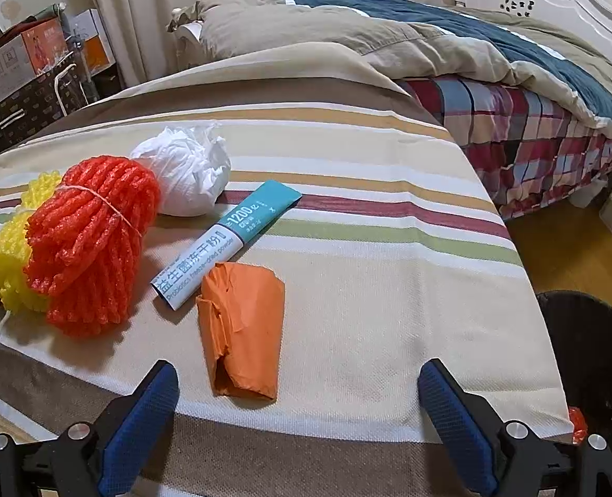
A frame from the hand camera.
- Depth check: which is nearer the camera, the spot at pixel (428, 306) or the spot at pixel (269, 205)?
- the spot at pixel (428, 306)
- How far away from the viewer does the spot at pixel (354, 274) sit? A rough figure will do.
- ~6 inches
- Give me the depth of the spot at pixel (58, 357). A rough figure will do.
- ~4 inches
